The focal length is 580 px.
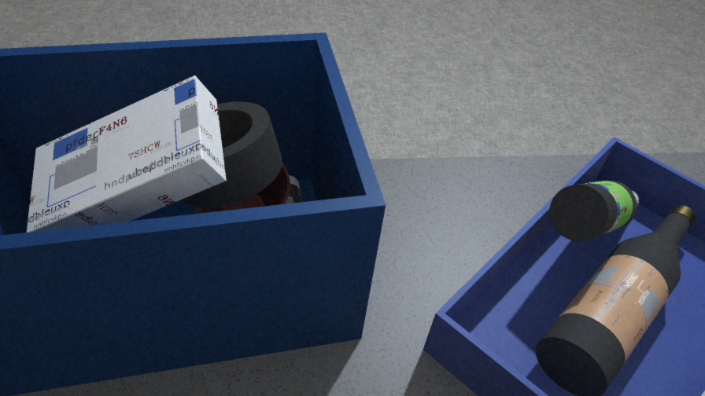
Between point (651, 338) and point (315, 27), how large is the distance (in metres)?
2.419

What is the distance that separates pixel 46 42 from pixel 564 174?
246.7cm

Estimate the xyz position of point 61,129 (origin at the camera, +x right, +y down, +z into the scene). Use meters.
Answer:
(-0.323, -0.077, 0.640)

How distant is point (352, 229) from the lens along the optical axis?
483 mm

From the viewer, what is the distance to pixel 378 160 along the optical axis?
826 millimetres

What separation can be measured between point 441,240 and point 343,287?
226 mm

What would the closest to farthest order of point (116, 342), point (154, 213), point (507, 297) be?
point (116, 342) < point (507, 297) < point (154, 213)

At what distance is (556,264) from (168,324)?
0.466 meters

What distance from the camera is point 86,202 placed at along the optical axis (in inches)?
18.10

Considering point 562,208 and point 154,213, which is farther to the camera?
point 154,213

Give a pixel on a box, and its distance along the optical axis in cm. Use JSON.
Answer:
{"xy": [129, 161], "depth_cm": 46.5}

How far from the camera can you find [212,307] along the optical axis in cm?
52.4

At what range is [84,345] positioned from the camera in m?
0.523

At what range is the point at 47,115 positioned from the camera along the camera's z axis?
0.624 m

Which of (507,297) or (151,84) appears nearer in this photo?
(151,84)

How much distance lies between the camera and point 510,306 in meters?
0.671

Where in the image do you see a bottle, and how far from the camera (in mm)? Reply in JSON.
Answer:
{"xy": [592, 209], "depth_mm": 596}

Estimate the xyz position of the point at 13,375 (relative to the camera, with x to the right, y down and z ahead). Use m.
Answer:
(-0.314, 0.164, 0.534)

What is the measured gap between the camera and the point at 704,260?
2.439 feet
